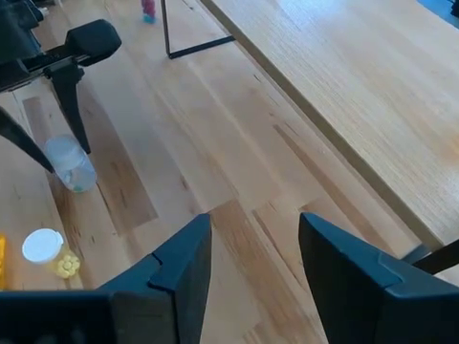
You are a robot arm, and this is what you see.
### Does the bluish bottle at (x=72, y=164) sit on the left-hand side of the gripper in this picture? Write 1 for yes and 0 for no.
1

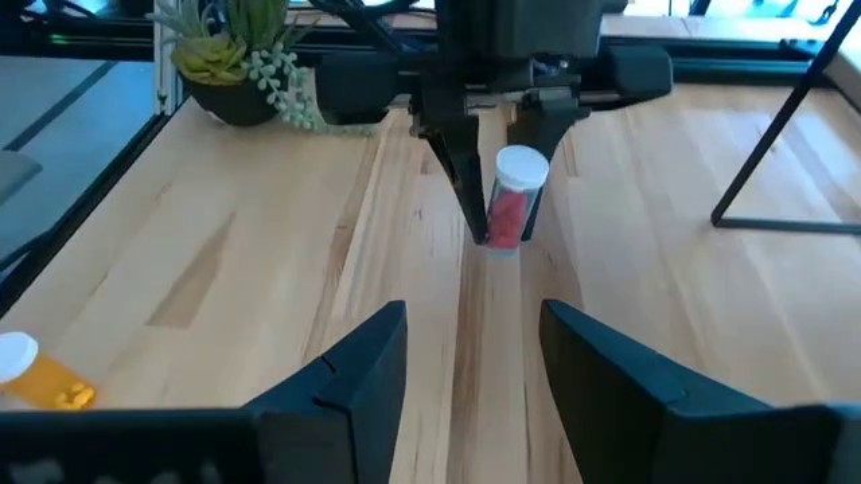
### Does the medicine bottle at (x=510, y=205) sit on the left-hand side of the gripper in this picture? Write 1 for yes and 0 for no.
0

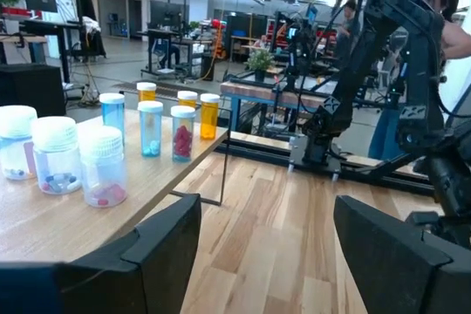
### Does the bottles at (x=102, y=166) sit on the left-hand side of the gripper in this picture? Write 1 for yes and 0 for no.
1

